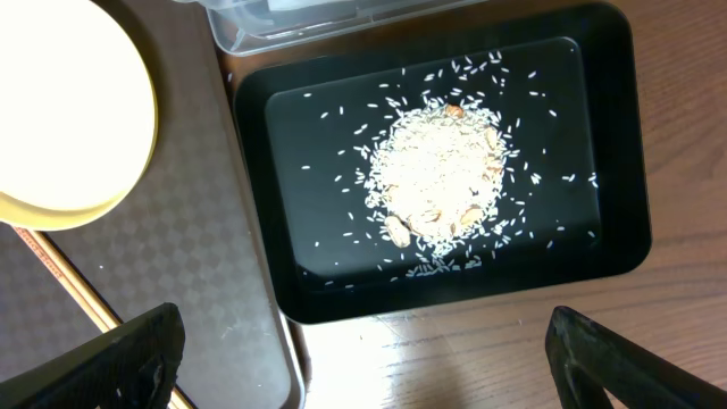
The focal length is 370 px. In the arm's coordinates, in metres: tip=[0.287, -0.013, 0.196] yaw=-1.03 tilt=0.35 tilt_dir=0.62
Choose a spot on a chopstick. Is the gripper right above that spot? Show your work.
Chopstick: at (51, 257)
Spot straight below the gripper: (368, 226)
Gap right in the image: about -0.271 m
Gap up in the image: about -0.031 m
Image right, in the arm's axes = (cos(yaw), sin(yaw)) = (cos(-1.03), sin(-1.03)) = (0.515, -0.857)
Image up, in the arm's axes = (-sin(yaw), cos(yaw)) = (0.857, 0.515)
Move = gap right * image right + gap up * image up = -0.271 * (0.515, -0.857) + (-0.031) * (0.857, 0.515) = (-0.166, 0.216) m
Target = tip + move = (0.287, -0.013) + (-0.166, 0.216) = (0.121, 0.203) m
Distance to move = sqrt((-0.166)^2 + 0.216^2) = 0.272 m
Lined up (within 0.02 m)? 0.272 >= 0.02, so no
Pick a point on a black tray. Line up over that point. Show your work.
Black tray: at (569, 44)
Spot straight below the gripper: (368, 226)
Gap right in the image: about 0.150 m
Gap up in the image: about 0.141 m
Image right, in the arm's axes = (cos(yaw), sin(yaw)) = (cos(-1.03), sin(-1.03)) = (0.515, -0.857)
Image up, in the arm's axes = (-sin(yaw), cos(yaw)) = (0.857, 0.515)
Move = gap right * image right + gap up * image up = 0.150 * (0.515, -0.857) + 0.141 * (0.857, 0.515) = (0.198, -0.056) m
Target = tip + move = (0.287, -0.013) + (0.198, -0.056) = (0.485, -0.069) m
Distance to move = sqrt(0.198^2 + (-0.056)^2) = 0.206 m
Lined up before moving (within 0.02 m)? 0.206 >= 0.02, so no
